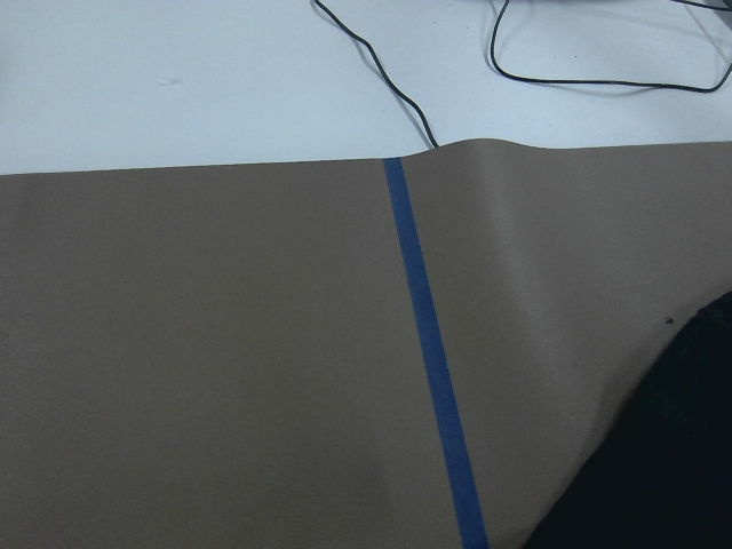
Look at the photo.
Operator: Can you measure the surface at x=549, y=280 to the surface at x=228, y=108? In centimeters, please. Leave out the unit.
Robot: 32.4
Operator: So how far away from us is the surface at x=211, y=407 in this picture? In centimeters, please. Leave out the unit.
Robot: 22.3
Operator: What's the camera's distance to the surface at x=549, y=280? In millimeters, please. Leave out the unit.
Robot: 268
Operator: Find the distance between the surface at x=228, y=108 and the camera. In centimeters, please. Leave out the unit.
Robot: 46.2
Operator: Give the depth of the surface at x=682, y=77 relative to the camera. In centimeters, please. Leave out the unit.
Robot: 54.2
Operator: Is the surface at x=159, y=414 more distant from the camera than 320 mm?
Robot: no
